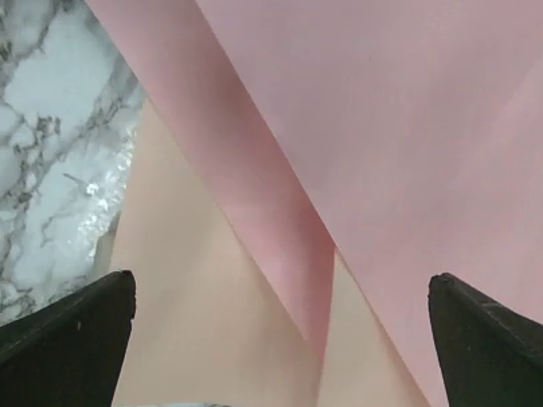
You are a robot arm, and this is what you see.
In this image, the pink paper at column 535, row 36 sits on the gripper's right.
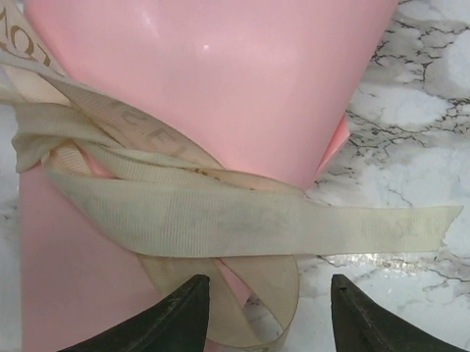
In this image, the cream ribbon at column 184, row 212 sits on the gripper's left.
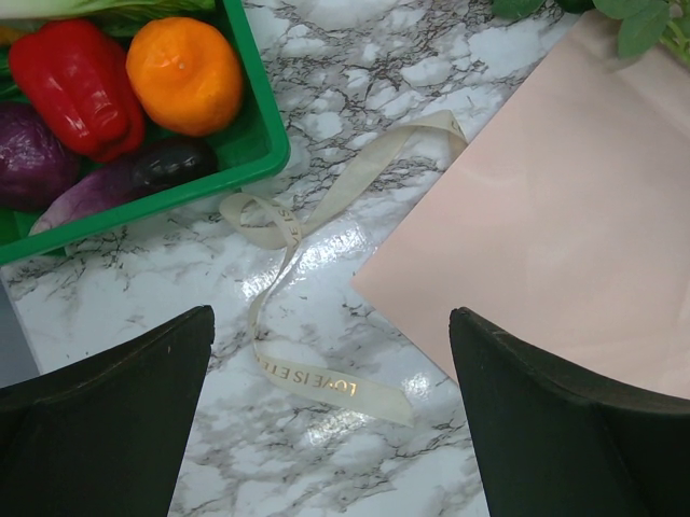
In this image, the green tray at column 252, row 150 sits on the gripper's left.
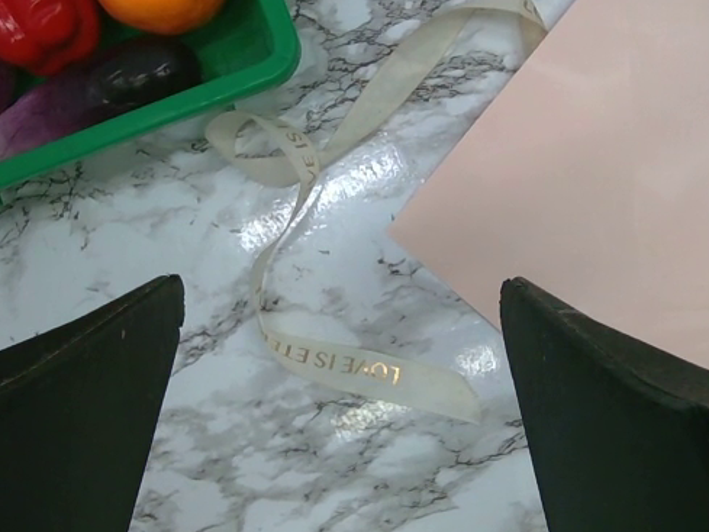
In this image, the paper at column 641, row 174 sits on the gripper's right.
